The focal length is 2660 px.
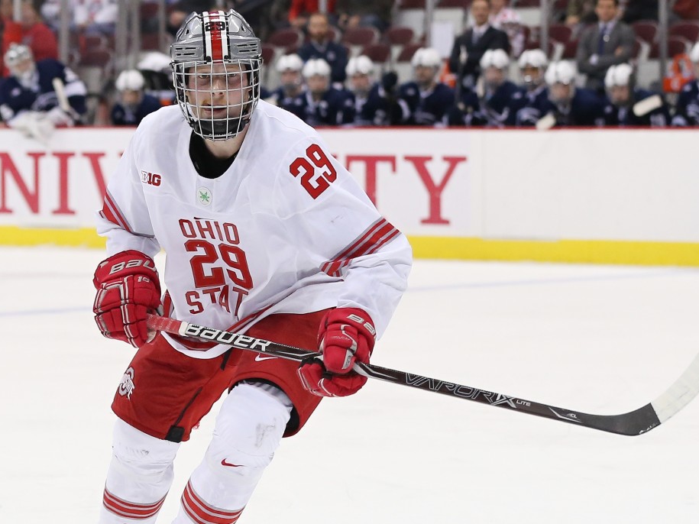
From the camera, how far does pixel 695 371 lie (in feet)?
16.6

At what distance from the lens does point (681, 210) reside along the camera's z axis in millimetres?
15423

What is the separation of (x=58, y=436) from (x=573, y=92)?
10865mm

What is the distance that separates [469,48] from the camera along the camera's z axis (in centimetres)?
1883

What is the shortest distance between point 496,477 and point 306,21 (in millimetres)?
15963

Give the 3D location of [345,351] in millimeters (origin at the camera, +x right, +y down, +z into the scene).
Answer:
(-6, 144, 4254)

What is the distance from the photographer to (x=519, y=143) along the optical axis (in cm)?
1608

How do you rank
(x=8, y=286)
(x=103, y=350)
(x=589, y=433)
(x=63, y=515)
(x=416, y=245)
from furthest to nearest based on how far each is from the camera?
(x=416, y=245), (x=8, y=286), (x=103, y=350), (x=589, y=433), (x=63, y=515)

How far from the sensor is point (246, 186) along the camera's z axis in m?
4.55

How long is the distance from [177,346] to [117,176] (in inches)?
15.3

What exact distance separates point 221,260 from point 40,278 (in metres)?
10.1

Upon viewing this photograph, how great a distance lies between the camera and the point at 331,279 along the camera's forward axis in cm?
475

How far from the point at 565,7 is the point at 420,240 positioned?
473 cm

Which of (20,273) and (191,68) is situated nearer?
(191,68)

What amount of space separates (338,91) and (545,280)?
4862 mm

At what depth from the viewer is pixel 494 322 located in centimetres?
1145

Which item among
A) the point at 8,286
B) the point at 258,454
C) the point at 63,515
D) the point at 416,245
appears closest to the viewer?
the point at 258,454

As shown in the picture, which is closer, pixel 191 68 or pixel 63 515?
pixel 191 68

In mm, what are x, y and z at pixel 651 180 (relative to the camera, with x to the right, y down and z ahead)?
(1763, -475, 15516)

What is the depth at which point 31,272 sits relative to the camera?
1529 centimetres

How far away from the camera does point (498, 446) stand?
7.02 metres

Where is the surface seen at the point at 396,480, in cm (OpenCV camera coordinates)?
(11, 52, 636)

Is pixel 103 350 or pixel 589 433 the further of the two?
pixel 103 350
